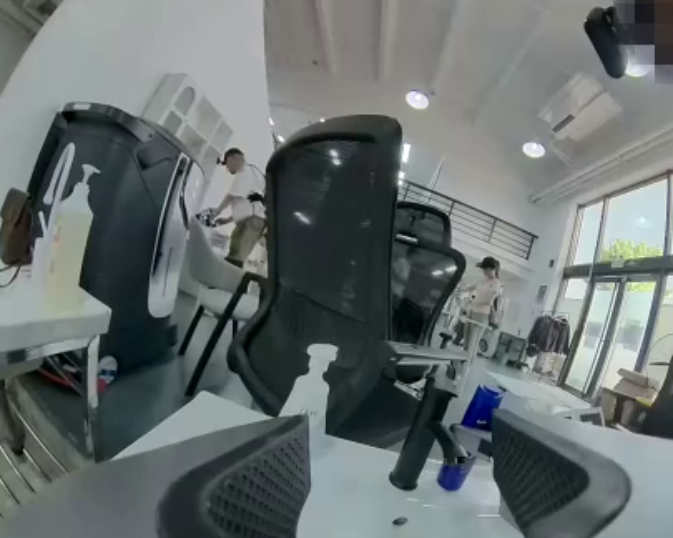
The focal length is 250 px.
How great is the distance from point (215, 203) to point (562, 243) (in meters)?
6.745

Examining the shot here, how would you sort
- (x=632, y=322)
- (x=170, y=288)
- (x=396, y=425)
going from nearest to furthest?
(x=396, y=425) < (x=170, y=288) < (x=632, y=322)

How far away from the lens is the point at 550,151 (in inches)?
178.66

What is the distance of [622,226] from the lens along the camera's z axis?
2.916 m

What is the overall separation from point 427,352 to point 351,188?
32.2 cm

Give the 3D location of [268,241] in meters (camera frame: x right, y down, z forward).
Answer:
(-0.185, -0.075, 0.704)

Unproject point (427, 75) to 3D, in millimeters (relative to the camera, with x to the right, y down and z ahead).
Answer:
(1940, -4850, 5176)

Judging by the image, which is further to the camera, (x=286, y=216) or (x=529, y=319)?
(x=529, y=319)

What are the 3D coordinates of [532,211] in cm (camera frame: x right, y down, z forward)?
(509.8, -169.2, 536.0)

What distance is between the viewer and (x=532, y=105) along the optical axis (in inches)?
152.29

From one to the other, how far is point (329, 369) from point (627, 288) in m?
5.547

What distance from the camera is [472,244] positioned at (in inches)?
226.99

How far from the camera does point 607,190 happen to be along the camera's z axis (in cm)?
328.5

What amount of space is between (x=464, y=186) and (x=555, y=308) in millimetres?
3825

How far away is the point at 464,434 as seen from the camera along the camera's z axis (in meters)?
0.264

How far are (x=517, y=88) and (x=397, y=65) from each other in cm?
291.0

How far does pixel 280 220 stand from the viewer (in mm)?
635

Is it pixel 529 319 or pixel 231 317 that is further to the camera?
pixel 529 319

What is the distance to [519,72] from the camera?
3.458 meters

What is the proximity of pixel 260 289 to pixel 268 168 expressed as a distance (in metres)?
0.620

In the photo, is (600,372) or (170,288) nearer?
(170,288)

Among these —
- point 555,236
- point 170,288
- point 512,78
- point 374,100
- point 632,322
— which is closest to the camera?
point 170,288

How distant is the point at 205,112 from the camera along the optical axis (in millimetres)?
2295
